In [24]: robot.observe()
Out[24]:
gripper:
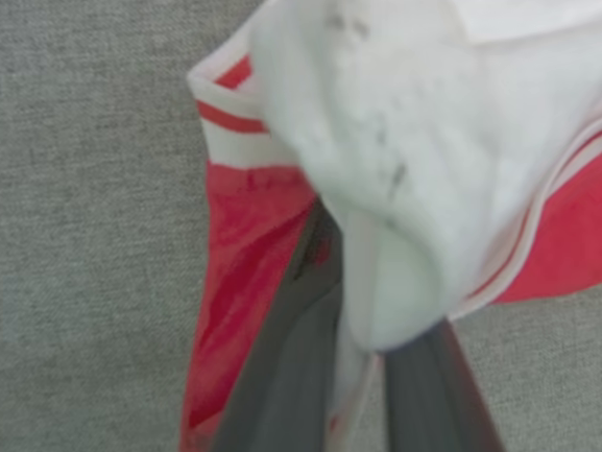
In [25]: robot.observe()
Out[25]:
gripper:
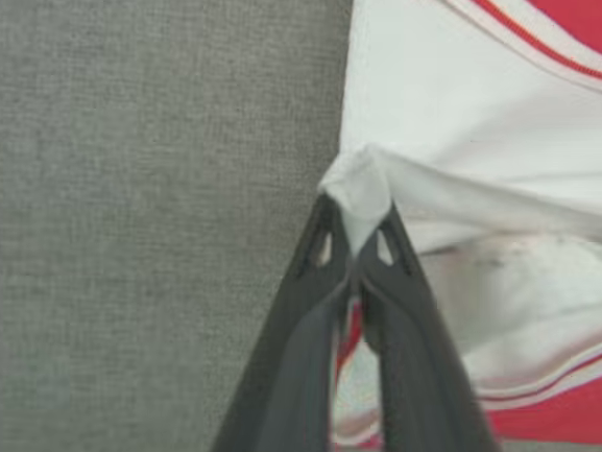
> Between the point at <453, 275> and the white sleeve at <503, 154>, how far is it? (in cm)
Somewhere around 4.1 cm.
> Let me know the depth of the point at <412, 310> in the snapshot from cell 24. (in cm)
It's 7.1 cm away.
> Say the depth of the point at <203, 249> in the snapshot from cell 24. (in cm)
I'd say 13.3 cm.
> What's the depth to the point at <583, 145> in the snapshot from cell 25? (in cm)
It's about 15.8 cm away.
